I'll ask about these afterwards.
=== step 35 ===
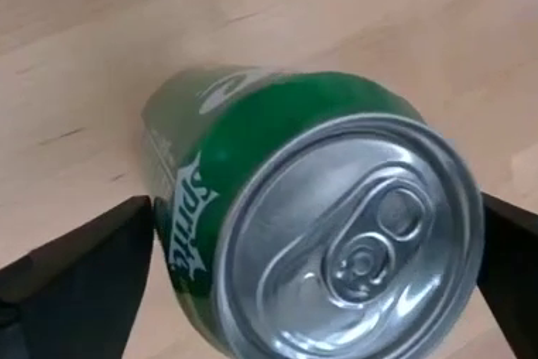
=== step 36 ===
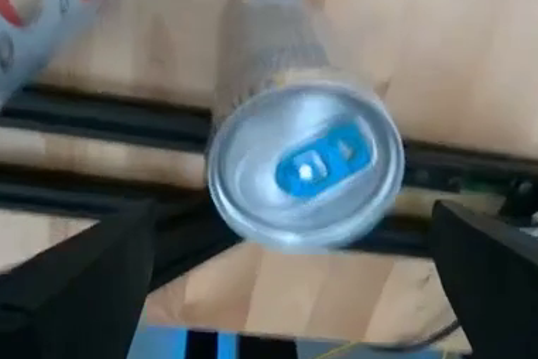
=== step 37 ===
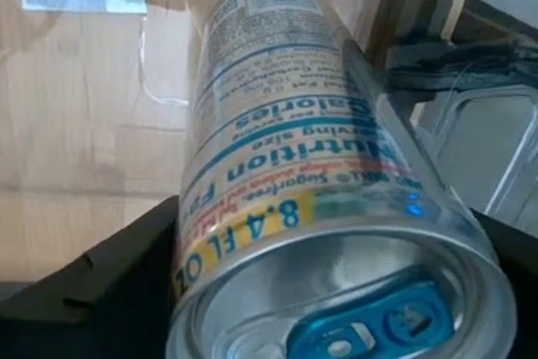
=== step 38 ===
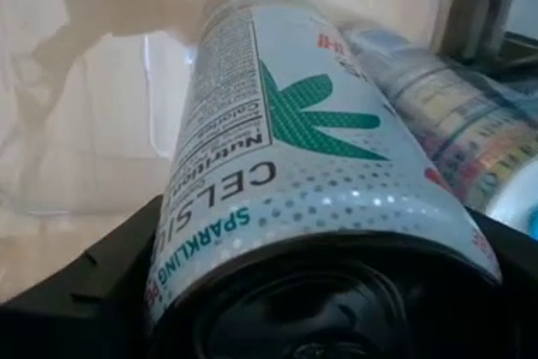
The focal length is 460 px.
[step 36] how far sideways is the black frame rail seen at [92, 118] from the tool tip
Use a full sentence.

With respect to the gripper tips, the lateral displacement of the black frame rail seen at [92, 118] is 0.099 m to the left.

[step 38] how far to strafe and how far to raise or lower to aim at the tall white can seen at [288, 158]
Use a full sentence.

The lateral and vertical move bringing the gripper in line with the tall white can seen at [288, 158] is 0.005 m to the left and 0.027 m up.

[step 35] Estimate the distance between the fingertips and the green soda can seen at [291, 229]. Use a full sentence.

The straight-line distance between the gripper tips and the green soda can seen at [291, 229] is 0.021 m.

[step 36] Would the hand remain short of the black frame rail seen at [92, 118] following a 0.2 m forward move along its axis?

no

